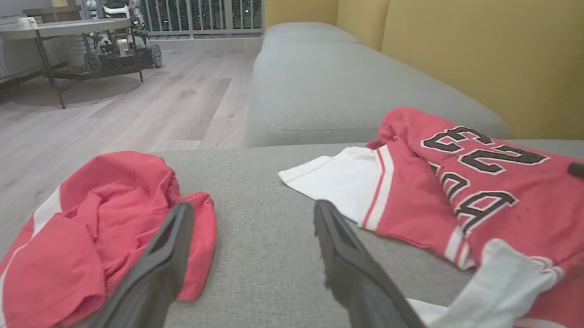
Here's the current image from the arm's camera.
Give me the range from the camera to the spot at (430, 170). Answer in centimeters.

About 32.4 cm.

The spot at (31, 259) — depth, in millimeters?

About 200 mm.

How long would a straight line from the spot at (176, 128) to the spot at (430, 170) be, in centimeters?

About 141.1 cm.

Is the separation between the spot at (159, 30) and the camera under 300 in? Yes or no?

Yes.

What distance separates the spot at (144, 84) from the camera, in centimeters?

About 229.8 cm.

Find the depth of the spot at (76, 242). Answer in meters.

About 0.211 m.

